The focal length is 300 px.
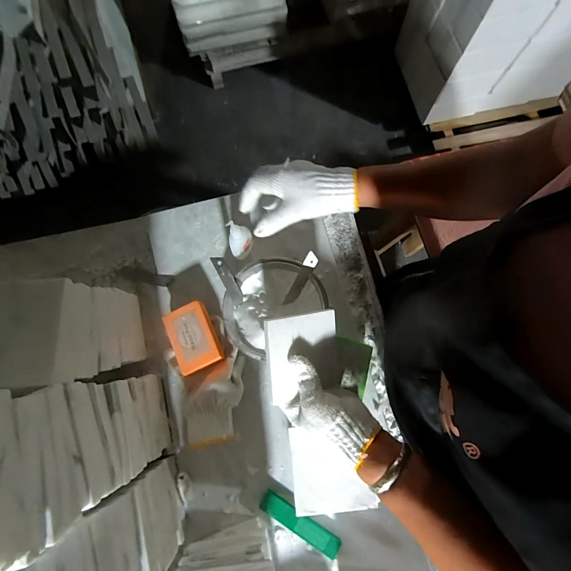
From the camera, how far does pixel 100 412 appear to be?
0.30m

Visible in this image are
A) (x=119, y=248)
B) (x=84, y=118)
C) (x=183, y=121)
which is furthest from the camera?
(x=183, y=121)

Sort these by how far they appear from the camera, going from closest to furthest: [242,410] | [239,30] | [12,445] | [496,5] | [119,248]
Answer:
[12,445] < [242,410] < [119,248] < [496,5] < [239,30]

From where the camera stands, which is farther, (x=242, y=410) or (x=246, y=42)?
(x=246, y=42)

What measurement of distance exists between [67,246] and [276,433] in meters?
0.46

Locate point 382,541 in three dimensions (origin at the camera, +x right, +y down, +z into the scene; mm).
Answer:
(129, 342, 405)

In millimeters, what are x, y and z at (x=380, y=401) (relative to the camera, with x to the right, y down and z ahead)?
(139, 170, 444)

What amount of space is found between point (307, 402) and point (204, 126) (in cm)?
156.0

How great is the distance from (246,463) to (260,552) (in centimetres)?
9.9

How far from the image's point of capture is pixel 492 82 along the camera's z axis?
1177mm

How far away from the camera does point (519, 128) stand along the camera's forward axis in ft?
4.27

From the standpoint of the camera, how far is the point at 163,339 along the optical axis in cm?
46.3

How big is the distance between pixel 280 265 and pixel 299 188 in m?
0.13

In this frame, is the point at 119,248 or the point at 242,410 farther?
the point at 119,248

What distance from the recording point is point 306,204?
1.203 feet

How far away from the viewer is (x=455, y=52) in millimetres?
1106

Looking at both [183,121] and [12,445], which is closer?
[12,445]

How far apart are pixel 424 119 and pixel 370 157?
28.2 cm

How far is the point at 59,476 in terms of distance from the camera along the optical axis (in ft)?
0.75

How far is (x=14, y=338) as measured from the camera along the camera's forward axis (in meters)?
0.28

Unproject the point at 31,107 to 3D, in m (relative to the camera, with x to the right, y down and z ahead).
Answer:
(-0.876, -0.615, 1.046)

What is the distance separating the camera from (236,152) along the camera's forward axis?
1485 millimetres

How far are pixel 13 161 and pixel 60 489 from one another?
4.666 ft
